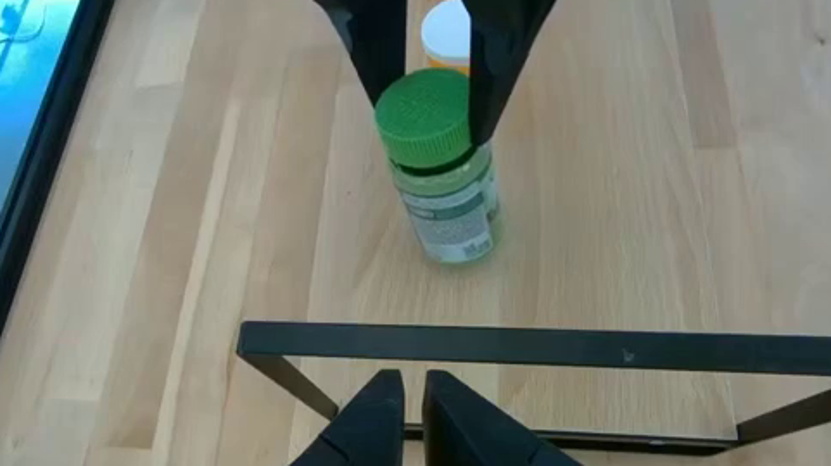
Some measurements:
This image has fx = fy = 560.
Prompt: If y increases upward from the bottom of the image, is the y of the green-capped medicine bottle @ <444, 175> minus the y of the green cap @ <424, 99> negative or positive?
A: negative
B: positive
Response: A

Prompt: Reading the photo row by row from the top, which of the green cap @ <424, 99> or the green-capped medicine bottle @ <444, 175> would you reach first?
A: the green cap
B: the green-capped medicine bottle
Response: A

